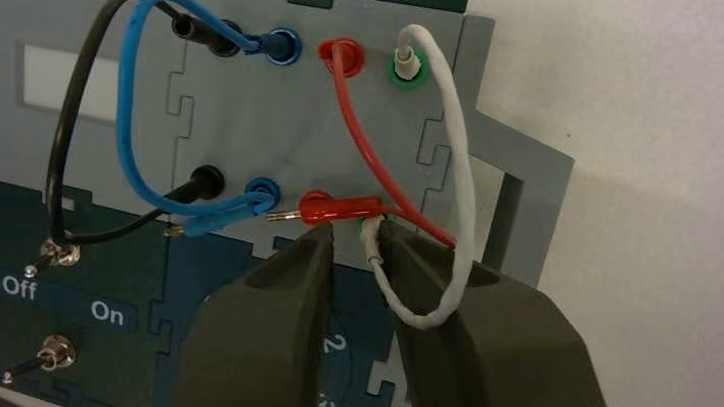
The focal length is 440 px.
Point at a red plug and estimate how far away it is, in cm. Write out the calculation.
Position in the image: (320, 208)
Endpoints: (267, 215), (379, 198)
Apparent size = √((379 - 267)² + (215 - 198)²) = 113 px
True size ≈ 4.2 cm
Depth = focal length × true size / apparent size = 440 × 4.2 / 113 = 16.4 cm
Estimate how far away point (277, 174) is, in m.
0.166
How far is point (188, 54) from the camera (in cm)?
16.4
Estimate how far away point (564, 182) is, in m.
0.148
